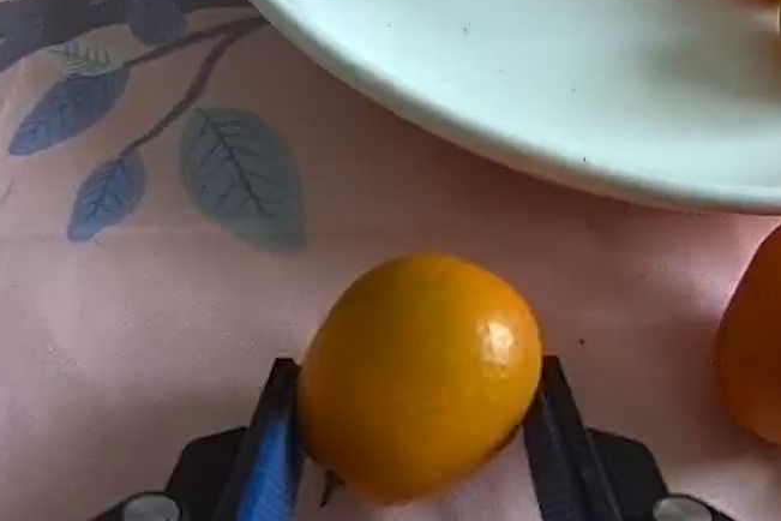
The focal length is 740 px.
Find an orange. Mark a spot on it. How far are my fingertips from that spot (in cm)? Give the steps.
Where the fingertips would meet: at (410, 380), depth ≈ 13.1 cm
Orange: at (420, 376), depth ≈ 9.9 cm
Ahead = object depth − fingertip depth = 9.9 − 13.1 = -3.2 cm
Right of the fingertips ≈ 0.1 cm
Down from the fingertips ≈ -0.9 cm
Total distance = √(ahead² + right² + down²) = √((-3.2)² + 0.1² + (-0.9)²) = 3.3 cm
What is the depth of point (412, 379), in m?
0.099
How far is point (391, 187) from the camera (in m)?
0.166
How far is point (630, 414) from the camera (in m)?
0.137
